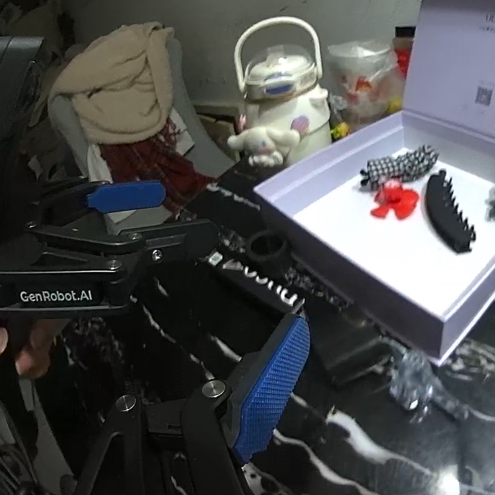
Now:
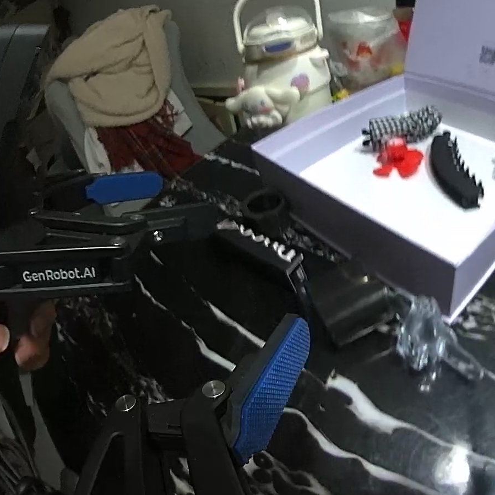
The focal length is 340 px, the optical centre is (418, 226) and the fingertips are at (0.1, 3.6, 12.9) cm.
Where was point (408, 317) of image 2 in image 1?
[400, 365]
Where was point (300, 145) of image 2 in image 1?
[300, 185]
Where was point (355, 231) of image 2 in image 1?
[353, 277]
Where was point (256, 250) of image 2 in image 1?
[260, 293]
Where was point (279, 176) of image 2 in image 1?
[279, 219]
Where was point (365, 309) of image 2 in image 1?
[362, 354]
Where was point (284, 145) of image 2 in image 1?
[284, 186]
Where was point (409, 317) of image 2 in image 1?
[402, 366]
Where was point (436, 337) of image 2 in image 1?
[425, 384]
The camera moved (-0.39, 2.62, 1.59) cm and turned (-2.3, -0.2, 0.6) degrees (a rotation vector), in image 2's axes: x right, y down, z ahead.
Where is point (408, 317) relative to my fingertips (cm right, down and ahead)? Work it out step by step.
In image 1: (400, 365)
Lens distortion: too large to triangulate
Depth by eye ≈ 19.4 cm
Right of the camera = (x - centre x) × depth / focal length = (408 - 418) × 19.4 / 340 = -0.6 cm
Down from the camera = (y - centre y) × depth / focal length = (317 - 226) × 19.4 / 340 = 5.2 cm
Offset = (right, down, depth) - fingertips = (-0.6, 5.2, 19.4) - (0.1, 3.6, 12.9) = (-0.7, 1.6, 6.5) cm
If I closed now, would that point be between the fingertips? no
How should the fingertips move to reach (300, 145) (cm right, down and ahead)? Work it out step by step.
In image 1: (300, 185)
Lens distortion: too large to triangulate
Depth by eye ≈ 32.4 cm
Right of the camera ≈ -12.0 cm
Down from the camera ≈ -8.2 cm
Offset = (right, down, depth) - fingertips = (-12.0, -8.2, 32.4) - (0.1, 3.6, 12.9) = (-12.1, -11.8, 19.5) cm
If I closed now, would that point be between the fingertips? no
